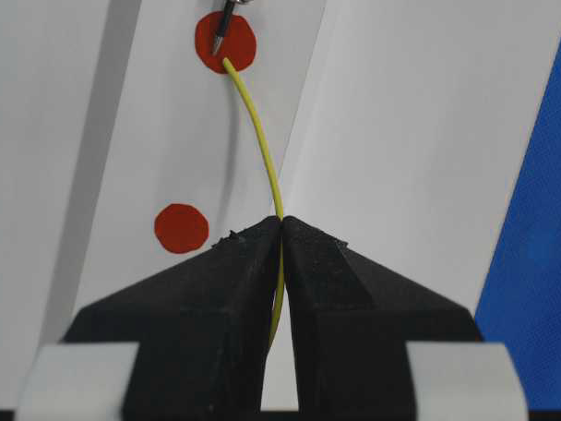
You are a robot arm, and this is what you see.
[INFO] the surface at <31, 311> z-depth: 0.20 m
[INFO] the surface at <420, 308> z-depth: 0.08 m
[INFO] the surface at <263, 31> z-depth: 0.17 m
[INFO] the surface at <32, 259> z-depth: 0.20 m
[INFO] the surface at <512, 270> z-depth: 0.22 m
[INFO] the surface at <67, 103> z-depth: 0.19 m
